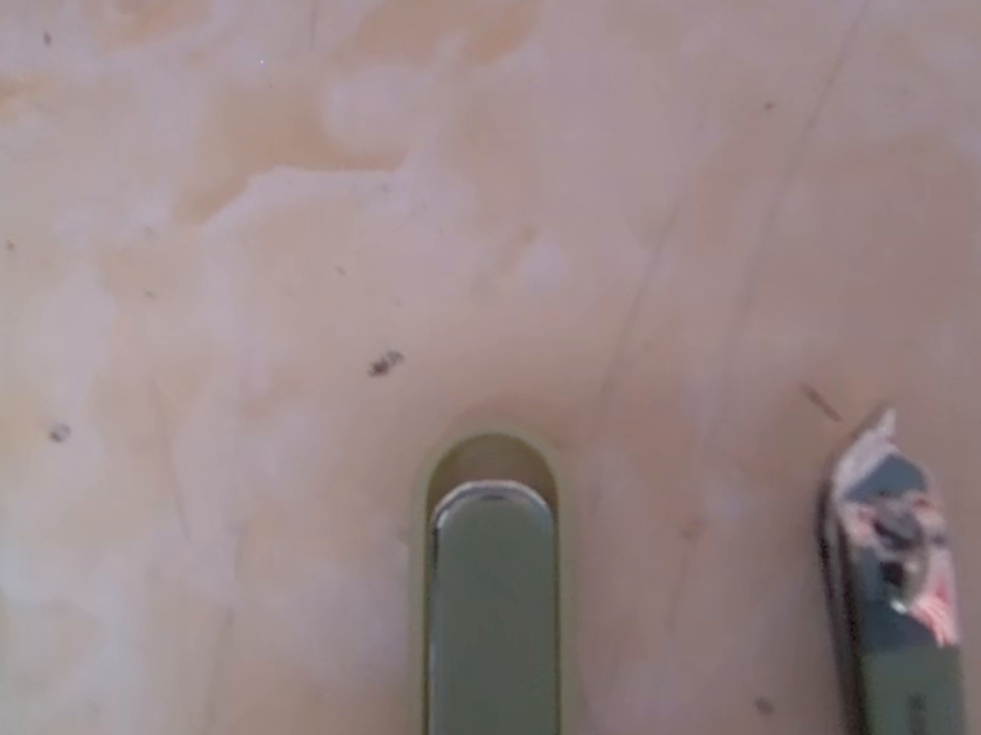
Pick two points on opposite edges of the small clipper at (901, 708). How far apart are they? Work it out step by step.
Real span ≈ 1.2 cm
Opposite edges: (851, 717), (963, 698)
Span in the image = √((963 - 851)² + (717 - 698)²) = 114 px
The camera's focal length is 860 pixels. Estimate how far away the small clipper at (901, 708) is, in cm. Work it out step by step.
Distance from the camera = focal length · real span / span in the image = 860 · 1.2 / 114 = 9.1 cm
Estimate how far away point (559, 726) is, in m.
0.10
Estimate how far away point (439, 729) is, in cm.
9.3
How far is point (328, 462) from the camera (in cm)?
10.6
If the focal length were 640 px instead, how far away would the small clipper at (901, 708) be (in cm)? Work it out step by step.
Distance from the camera = focal length · real span / span in the image = 640 · 1.2 / 114 = 6.7 cm
